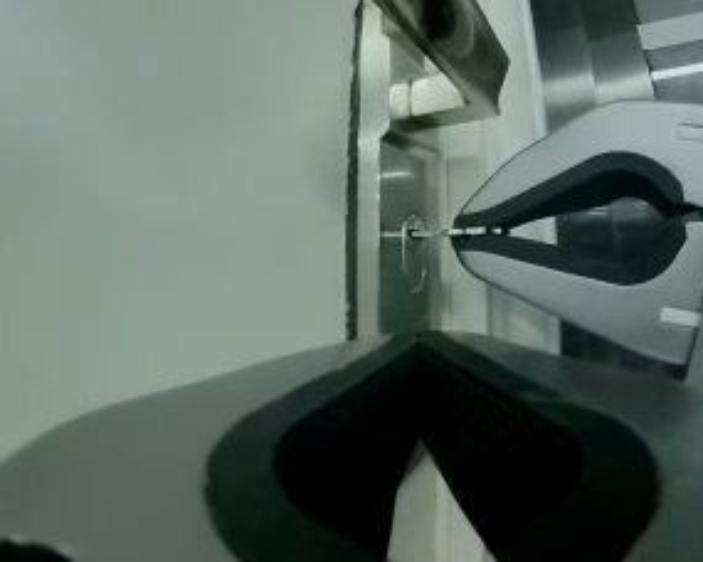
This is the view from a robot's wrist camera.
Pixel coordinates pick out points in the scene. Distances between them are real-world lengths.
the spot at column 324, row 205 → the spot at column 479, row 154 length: 12.0 cm
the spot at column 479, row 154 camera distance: 21.2 cm
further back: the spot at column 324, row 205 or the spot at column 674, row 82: the spot at column 674, row 82
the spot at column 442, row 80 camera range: 14.9 cm
